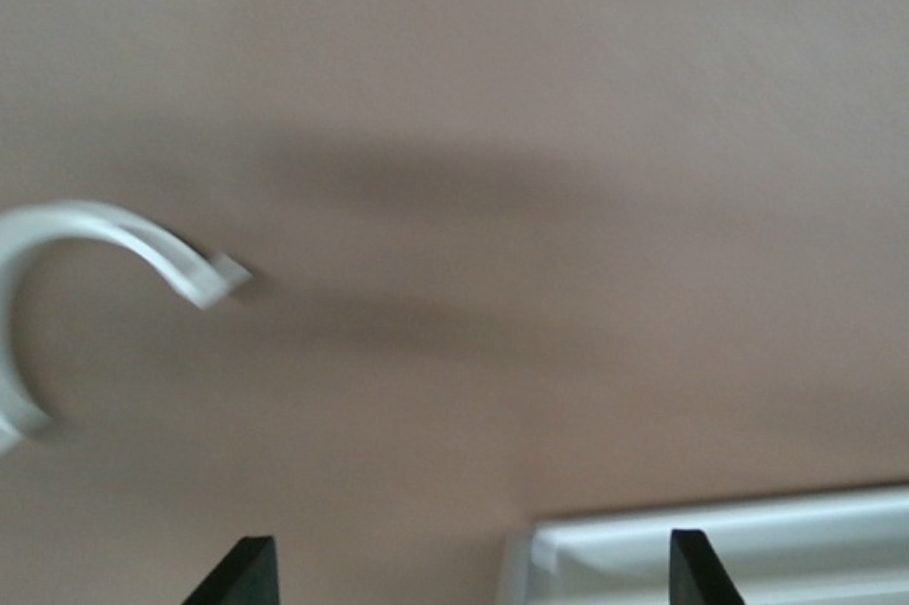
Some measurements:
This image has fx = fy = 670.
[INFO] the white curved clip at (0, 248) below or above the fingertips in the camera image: Above.
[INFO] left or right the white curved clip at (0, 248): Left.
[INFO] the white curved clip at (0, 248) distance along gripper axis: 21.4 cm.
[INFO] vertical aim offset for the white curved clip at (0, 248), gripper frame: Up by 7.0 cm.
